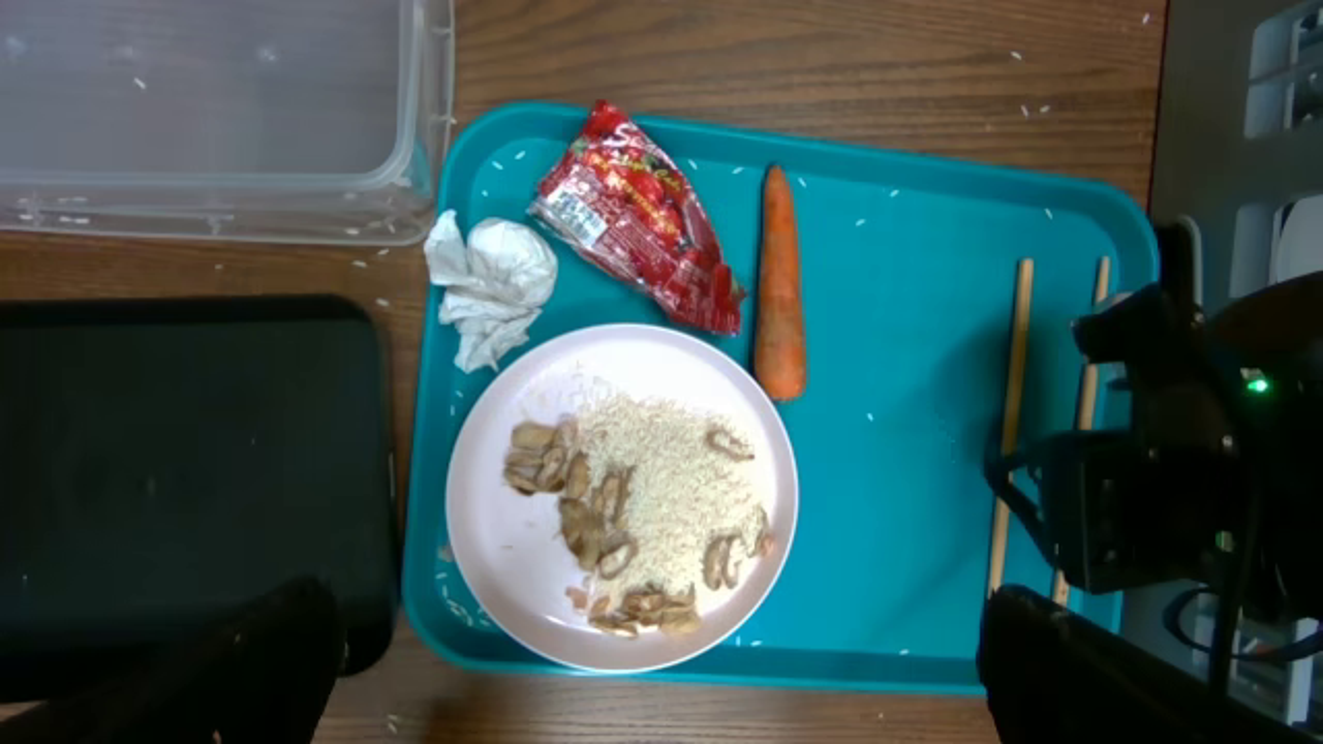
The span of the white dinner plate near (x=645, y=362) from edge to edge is 18.7 centimetres.
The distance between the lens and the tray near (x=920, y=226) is 39.0 centimetres.
